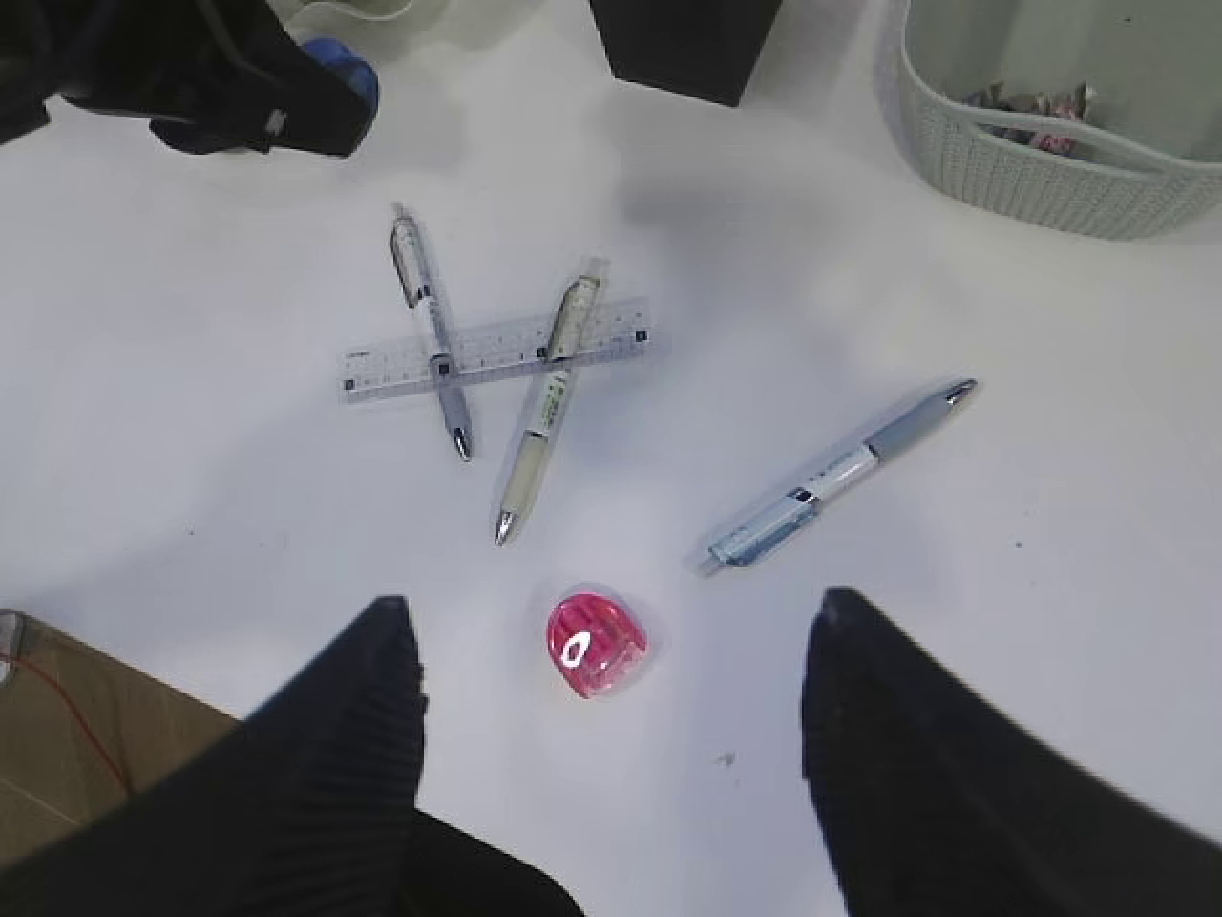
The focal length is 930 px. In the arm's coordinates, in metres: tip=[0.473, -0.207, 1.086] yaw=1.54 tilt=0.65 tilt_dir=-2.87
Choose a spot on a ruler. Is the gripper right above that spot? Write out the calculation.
Ruler: pixel (510, 348)
Going straight down, the gripper lands at: (745, 605)
Offset right in the picture ≈ -0.111 m
Offset up in the picture ≈ 0.126 m
Picture right, in the arm's axes = (cos(yaw), sin(yaw)) = (cos(1.54), sin(1.54)) = (0.031, 1.000)
Picture up, in the arm's axes = (-sin(yaw), cos(yaw)) = (-1.000, 0.031)
Move = offset right · picture right + offset up · picture up = -0.111 · (0.031, 1.000) + 0.126 · (-1.000, 0.031) = (-0.129, -0.107) m
Target = tip + move = (0.473, -0.207) + (-0.129, -0.107) = (0.344, -0.314) m
Distance to move = √((-0.129)² + (-0.107)²) = 0.168 m
Lined up (within 0.02 m)? 0.168 ≥ 0.02, so no
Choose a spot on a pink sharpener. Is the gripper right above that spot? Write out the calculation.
Pink sharpener: pixel (596, 640)
Going straight down, the gripper lands at: (745, 605)
Offset right in the picture ≈ -0.063 m
Offset up in the picture ≈ -0.015 m
Picture right, in the arm's axes = (cos(yaw), sin(yaw)) = (cos(1.54), sin(1.54)) = (0.031, 1.000)
Picture up, in the arm's axes = (-sin(yaw), cos(yaw)) = (-1.000, 0.031)
Move = offset right · picture right + offset up · picture up = -0.063 · (0.031, 1.000) + (-0.015) · (-1.000, 0.031) = (0.013, -0.063) m
Target = tip + move = (0.473, -0.207) + (0.013, -0.063) = (0.486, -0.270) m
Distance to move = √(0.013² + (-0.063)²) = 0.064 m
Lined up (within 0.02 m)? 0.064 ≥ 0.02, so no
